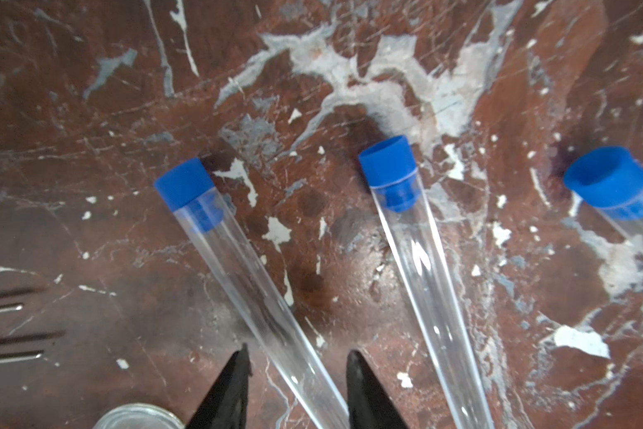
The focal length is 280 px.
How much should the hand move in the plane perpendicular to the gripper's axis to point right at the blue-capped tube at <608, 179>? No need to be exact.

Right by 10 cm, then up by 6 cm.

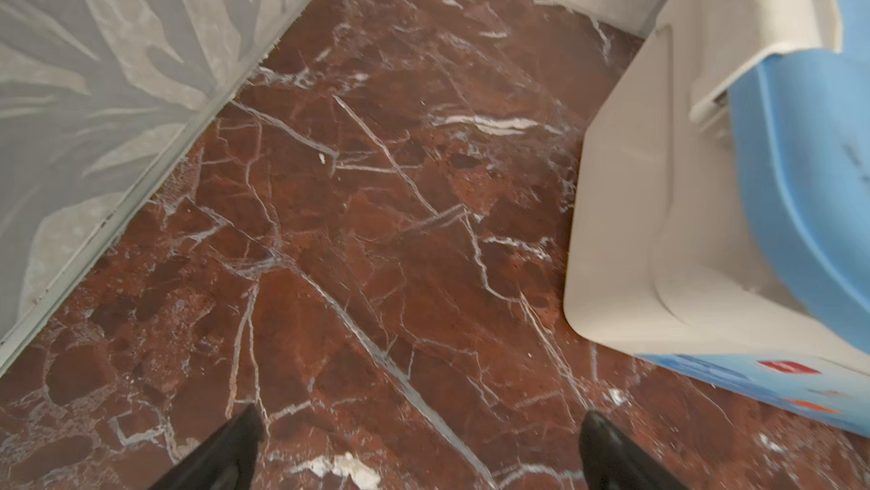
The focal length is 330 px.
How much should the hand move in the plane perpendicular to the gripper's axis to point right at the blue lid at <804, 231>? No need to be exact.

Right by 10 cm, then up by 5 cm.

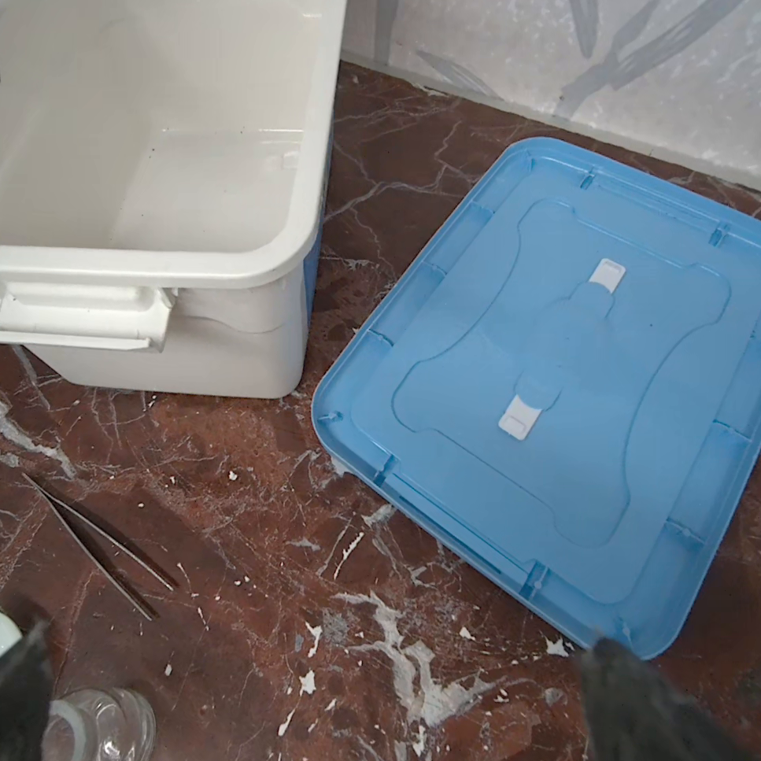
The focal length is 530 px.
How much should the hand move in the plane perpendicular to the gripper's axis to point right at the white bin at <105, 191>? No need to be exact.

Left by 17 cm, then up by 0 cm.

